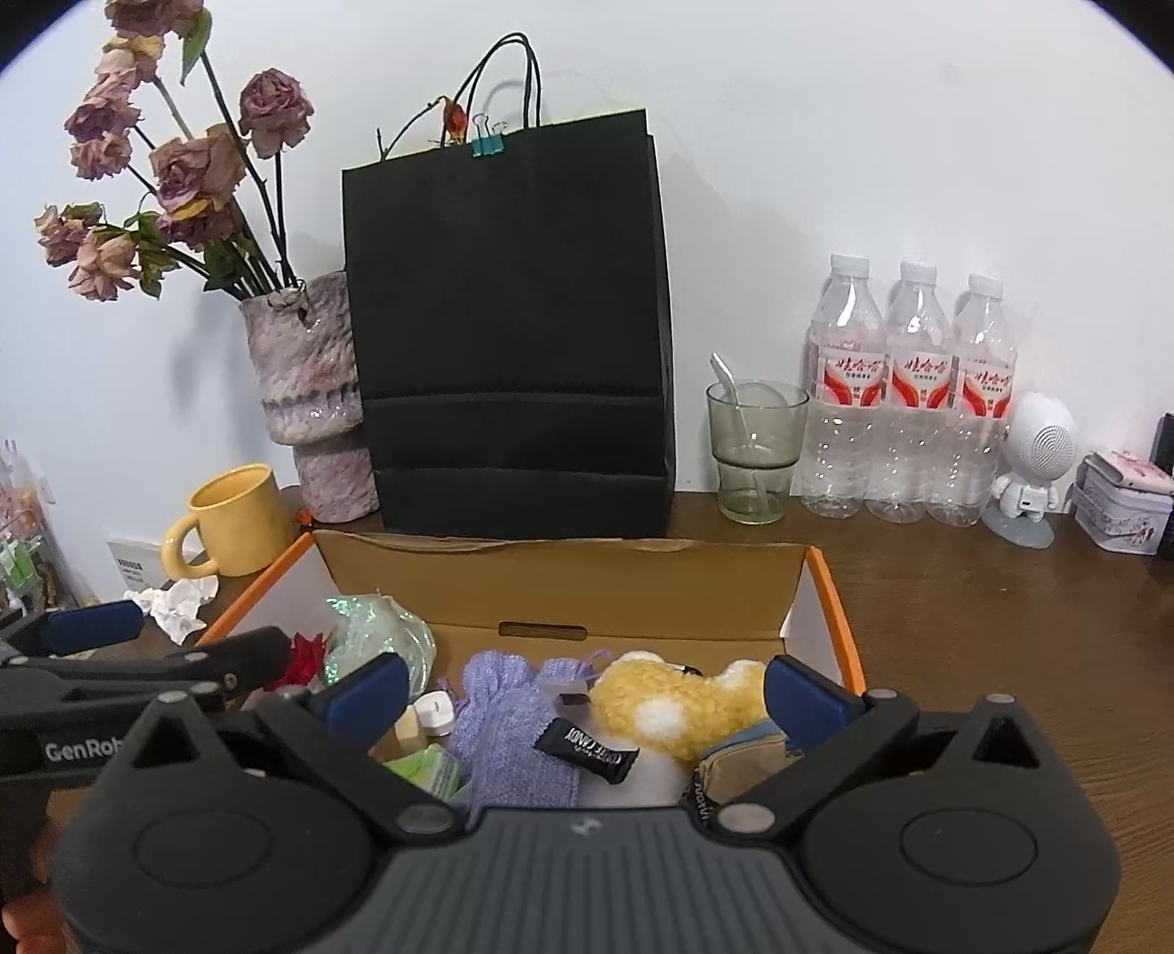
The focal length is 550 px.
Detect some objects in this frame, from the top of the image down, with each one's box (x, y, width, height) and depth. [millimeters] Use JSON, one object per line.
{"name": "black paper bag", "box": [343, 111, 332, 428], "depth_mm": 371}
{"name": "dried pink rose", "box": [156, 200, 81, 48], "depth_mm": 292}
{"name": "clear plastic bottle", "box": [800, 255, 86, 263], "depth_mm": 380}
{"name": "clear plastic bottle", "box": [867, 262, 88, 261], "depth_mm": 365}
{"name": "marbled flower vase", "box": [241, 272, 138, 251], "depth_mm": 416}
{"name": "clear plastic bottle", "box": [927, 274, 90, 252], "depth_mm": 397}
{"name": "white small fan", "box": [982, 392, 95, 157], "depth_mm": 350}
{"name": "yellow mug", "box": [161, 464, 134, 116], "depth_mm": 423}
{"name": "cardboard box", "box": [200, 531, 665, 162], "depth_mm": 318}
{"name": "crumpled white tissue", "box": [123, 575, 96, 72], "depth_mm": 374}
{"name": "yellow plush toy", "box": [589, 652, 179, 114], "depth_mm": 223}
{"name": "black candy wrapper", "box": [533, 717, 106, 67], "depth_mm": 205}

